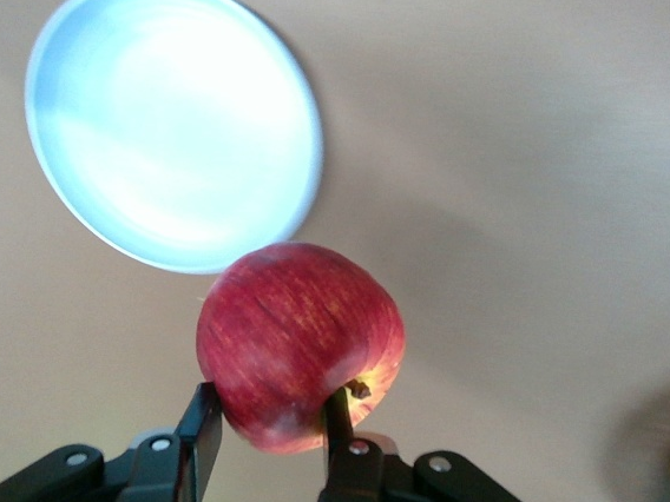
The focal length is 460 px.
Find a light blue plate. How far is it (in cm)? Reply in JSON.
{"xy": [173, 119], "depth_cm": 31.6}
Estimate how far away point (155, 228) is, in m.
0.358
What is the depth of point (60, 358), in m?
0.463
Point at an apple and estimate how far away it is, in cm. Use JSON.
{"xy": [297, 325], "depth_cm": 13.6}
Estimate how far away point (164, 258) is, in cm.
36.2
